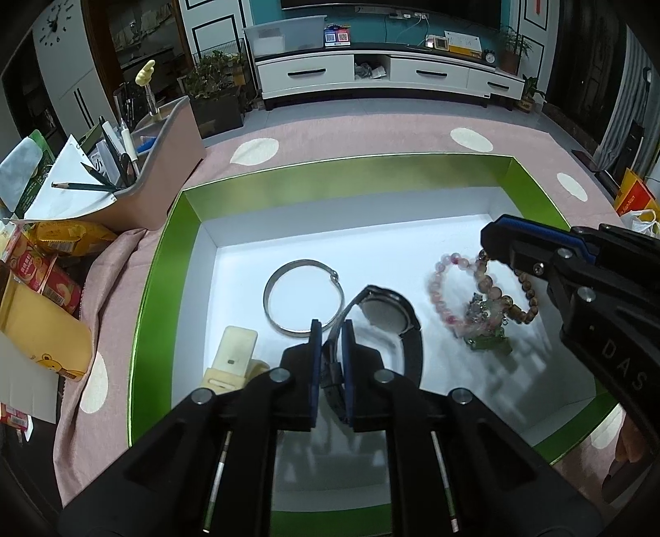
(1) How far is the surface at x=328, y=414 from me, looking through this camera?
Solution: 136 mm
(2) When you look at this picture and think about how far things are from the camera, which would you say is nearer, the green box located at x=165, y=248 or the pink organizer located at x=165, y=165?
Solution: the green box
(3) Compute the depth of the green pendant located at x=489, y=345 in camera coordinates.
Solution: 147 mm
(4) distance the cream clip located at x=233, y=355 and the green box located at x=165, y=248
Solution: 84 mm
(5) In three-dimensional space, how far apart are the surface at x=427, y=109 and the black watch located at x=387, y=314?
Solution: 1692 mm
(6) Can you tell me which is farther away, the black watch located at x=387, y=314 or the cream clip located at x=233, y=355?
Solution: the black watch
